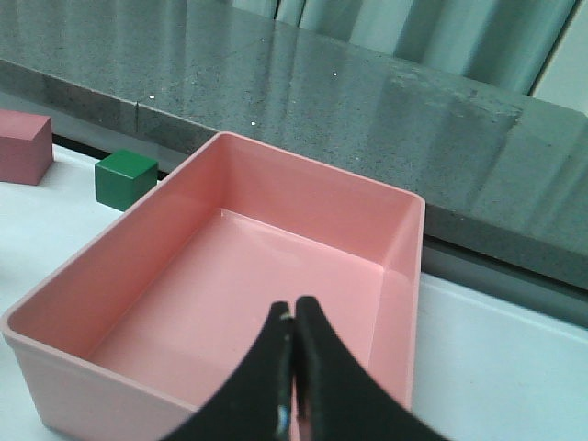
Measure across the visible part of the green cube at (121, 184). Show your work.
True span ≈ 6.5 cm
Edges: (114, 206), (133, 153)
Span in the image = √((133 - 114)² + (206 - 153)²) = 56 px
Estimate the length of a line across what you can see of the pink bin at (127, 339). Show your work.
True span ≈ 30.2 cm
Edges: (12, 308), (419, 256)
Span in the image = √((419 - 12)² + (308 - 256)²) = 410 px
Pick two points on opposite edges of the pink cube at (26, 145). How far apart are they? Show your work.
True span ≈ 8.0 cm
Edges: (26, 114), (26, 183)
Span in the image = 183 - 114 = 69 px
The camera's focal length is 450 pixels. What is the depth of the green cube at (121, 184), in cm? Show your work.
Depth = focal length × true span / span in the image = 450 × 6.5 / 56 = 52.2 cm
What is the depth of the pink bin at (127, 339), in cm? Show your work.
Depth = focal length × true span / span in the image = 450 × 30.2 / 410 = 33.1 cm
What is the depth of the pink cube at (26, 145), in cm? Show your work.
Depth = focal length × true span / span in the image = 450 × 8.0 / 69 = 52.2 cm
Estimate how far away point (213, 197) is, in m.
0.515
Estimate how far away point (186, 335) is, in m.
0.382
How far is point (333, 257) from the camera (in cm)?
51.4
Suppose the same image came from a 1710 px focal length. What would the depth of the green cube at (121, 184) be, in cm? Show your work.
Depth = focal length × true span / span in the image = 1710 × 6.5 / 56 = 198.5 cm
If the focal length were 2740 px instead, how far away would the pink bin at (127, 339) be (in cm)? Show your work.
Depth = focal length × true span / span in the image = 2740 × 30.2 / 410 = 201.8 cm
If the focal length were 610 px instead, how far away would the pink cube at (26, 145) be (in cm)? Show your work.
Depth = focal length × true span / span in the image = 610 × 8.0 / 69 = 70.7 cm
